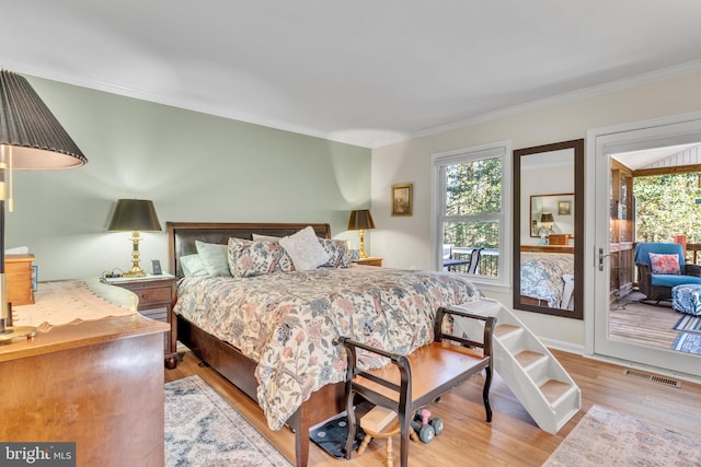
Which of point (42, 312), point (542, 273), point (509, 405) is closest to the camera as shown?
point (42, 312)

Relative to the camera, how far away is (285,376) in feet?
5.99

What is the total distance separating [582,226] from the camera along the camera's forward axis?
11.5 feet

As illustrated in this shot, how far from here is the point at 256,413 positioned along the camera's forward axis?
7.84 ft

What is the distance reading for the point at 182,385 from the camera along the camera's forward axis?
2.79 meters

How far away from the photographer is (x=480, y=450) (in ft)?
6.66

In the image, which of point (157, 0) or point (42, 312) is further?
point (157, 0)

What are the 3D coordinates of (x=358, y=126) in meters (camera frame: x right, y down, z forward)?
(0.11, -1.38, 4.62)

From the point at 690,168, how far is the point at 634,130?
1.75ft

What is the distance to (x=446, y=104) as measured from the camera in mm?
3832

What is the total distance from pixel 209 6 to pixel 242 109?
6.11ft

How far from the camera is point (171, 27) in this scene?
2.40m

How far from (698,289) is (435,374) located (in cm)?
271

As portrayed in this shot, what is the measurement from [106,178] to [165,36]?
1507mm

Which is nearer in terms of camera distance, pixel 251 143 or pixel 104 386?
pixel 104 386

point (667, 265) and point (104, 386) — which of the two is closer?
point (104, 386)

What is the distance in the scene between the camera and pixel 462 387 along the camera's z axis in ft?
9.34

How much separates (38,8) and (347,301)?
102 inches

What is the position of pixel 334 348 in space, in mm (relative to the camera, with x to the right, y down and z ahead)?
(-87, 632, 1974)

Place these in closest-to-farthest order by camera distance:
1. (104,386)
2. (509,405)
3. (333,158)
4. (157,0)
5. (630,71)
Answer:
(104,386) < (157,0) < (509,405) < (630,71) < (333,158)

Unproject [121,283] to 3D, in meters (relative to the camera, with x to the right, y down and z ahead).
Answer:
(-1.82, 0.40, 2.84)

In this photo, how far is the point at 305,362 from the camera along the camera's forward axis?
72.9 inches

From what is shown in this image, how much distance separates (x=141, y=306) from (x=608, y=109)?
4485 mm
